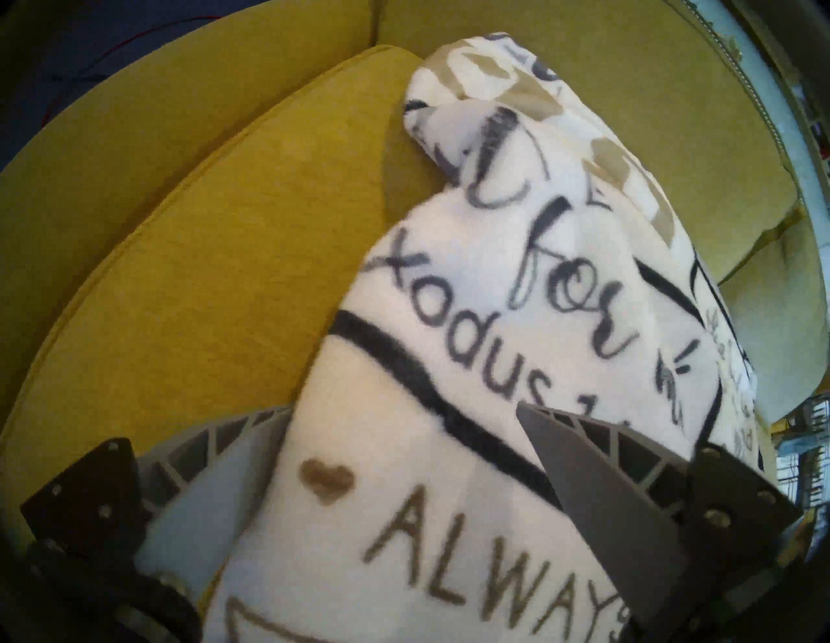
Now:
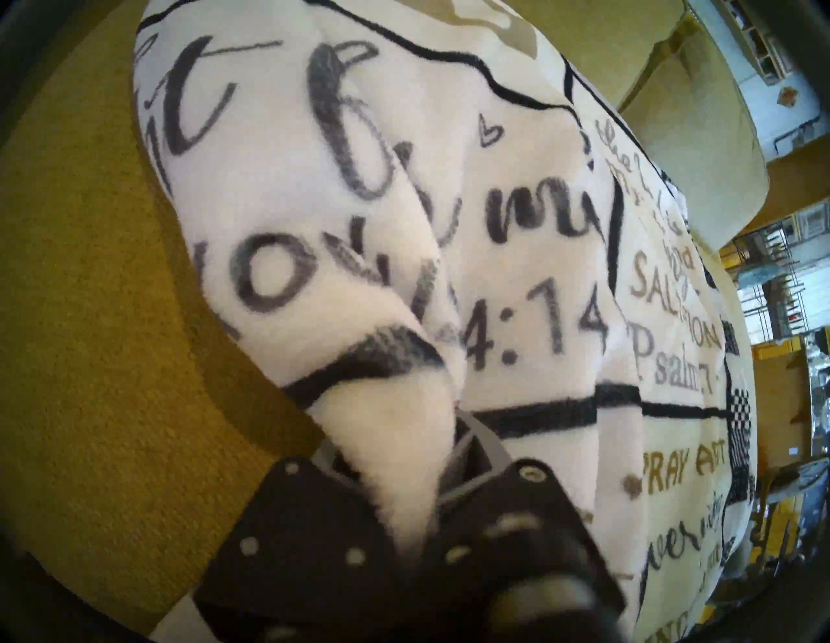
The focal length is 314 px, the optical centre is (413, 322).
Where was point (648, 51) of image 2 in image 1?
[756, 236]
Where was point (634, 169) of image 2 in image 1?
[726, 356]
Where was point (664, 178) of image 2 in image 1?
[744, 358]
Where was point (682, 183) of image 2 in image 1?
[758, 360]
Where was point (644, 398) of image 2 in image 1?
hidden
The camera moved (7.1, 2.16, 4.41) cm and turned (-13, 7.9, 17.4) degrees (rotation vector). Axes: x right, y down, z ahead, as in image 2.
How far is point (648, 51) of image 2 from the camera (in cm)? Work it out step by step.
Same point in image 1: (756, 236)
Lens distortion: too large to triangulate
Estimated depth ~ 34.1 cm
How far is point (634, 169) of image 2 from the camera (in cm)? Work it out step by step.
Same point in image 1: (726, 356)
Lens distortion: too large to triangulate
Estimated depth ~ 28.3 cm
